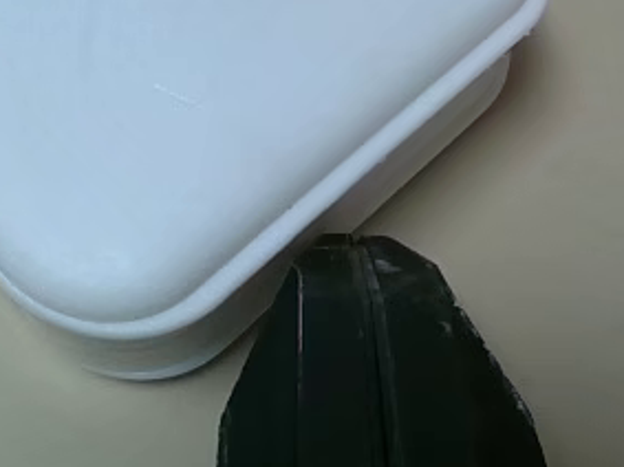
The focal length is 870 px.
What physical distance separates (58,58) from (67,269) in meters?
0.029

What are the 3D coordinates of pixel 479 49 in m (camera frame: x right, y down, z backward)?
(0.022, -0.024, -0.114)

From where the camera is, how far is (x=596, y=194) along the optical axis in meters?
0.134

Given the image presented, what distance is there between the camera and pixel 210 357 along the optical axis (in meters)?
0.111

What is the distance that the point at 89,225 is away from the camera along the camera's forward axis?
9.9 centimetres

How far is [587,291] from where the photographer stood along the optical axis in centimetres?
12.8

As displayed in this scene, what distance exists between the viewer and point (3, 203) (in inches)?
3.92

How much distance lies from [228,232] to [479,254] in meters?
0.045

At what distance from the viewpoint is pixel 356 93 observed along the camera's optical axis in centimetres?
10.6

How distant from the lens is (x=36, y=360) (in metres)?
0.116

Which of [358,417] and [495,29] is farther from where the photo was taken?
[495,29]

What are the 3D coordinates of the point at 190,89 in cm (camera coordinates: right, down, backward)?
(-1.5, -1.8, -10.6)

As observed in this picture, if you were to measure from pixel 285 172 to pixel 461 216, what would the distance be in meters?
0.039

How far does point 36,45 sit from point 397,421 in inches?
2.56

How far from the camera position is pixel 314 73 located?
10.7cm

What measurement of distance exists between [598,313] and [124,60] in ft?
0.247

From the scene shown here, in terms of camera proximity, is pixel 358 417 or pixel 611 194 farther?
pixel 611 194

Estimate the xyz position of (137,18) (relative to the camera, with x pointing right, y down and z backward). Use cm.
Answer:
(-2.2, -2.8, -11.0)

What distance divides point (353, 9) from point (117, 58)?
3.1cm

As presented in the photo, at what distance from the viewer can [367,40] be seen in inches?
4.31

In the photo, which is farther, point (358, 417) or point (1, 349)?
point (1, 349)
